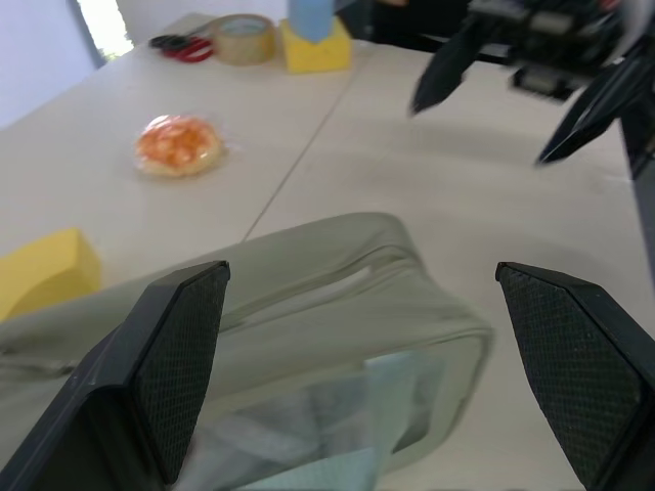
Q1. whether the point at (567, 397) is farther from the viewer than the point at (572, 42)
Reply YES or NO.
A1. NO.

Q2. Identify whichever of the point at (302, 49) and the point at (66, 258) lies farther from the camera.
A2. point at (302, 49)

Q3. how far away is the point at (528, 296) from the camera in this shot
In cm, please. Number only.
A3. 9.0

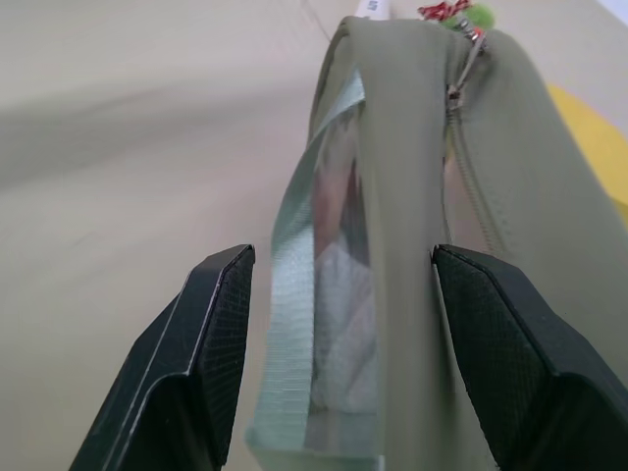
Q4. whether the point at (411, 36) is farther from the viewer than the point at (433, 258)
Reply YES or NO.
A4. YES.

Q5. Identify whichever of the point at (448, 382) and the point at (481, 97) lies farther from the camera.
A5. point at (481, 97)

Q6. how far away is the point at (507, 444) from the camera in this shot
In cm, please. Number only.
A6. 6.6

